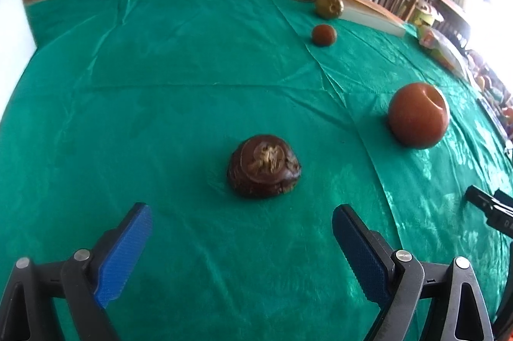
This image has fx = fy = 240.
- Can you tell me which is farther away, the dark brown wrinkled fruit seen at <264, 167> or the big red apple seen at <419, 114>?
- The big red apple.
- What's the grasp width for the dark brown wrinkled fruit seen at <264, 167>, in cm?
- About 4.3 cm.
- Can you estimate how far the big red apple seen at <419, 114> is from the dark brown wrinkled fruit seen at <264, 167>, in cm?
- About 15.3 cm.
